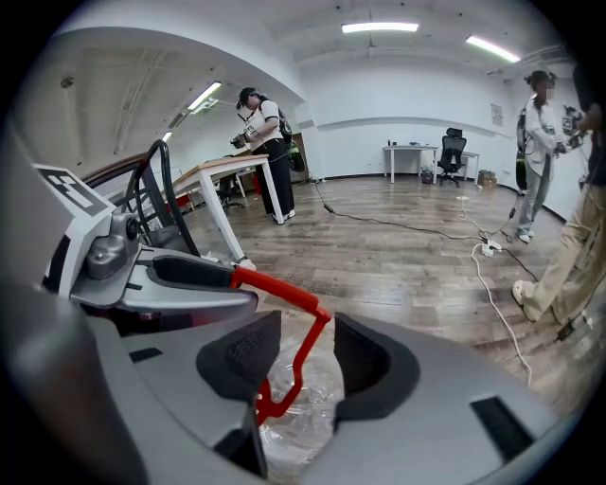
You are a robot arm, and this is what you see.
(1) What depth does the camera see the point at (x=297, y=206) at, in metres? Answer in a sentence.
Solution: The depth of the point at (x=297, y=206) is 2.119 m.
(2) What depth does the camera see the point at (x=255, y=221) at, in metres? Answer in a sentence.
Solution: The depth of the point at (x=255, y=221) is 1.952 m.
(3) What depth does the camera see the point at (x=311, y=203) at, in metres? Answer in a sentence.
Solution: The depth of the point at (x=311, y=203) is 2.180 m.
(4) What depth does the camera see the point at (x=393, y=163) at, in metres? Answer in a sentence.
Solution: The depth of the point at (x=393, y=163) is 2.401 m.
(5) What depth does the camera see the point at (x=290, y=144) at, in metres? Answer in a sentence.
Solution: The depth of the point at (x=290, y=144) is 1.523 m.
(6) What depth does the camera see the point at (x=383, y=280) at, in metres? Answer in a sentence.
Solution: The depth of the point at (x=383, y=280) is 0.702 m.
